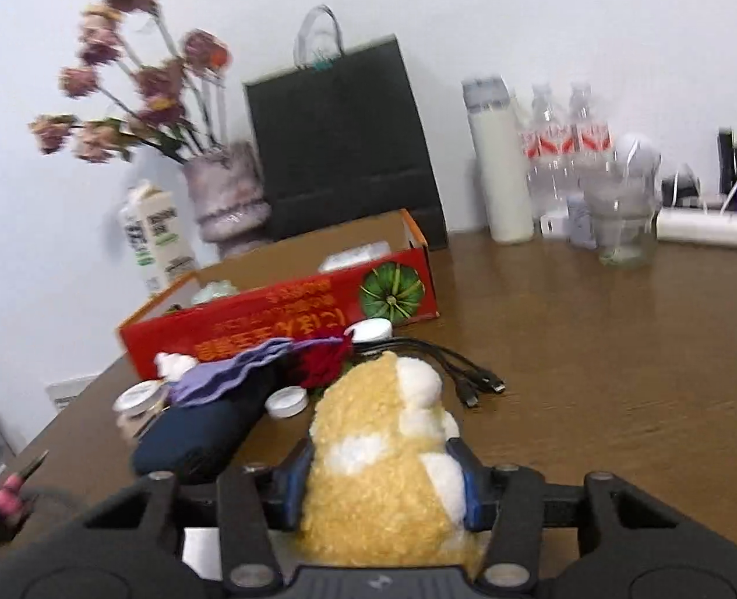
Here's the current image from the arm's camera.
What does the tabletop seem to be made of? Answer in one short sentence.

The tabletop seems to be made of wood.

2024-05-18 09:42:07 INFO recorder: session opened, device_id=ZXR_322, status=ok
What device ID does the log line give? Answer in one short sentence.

The device ID is ZXR_322.

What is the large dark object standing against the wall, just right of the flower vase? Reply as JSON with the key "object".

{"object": "paper bag"}

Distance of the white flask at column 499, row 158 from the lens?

54.0 centimeters.

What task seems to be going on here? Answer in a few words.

Gripping a plush toy

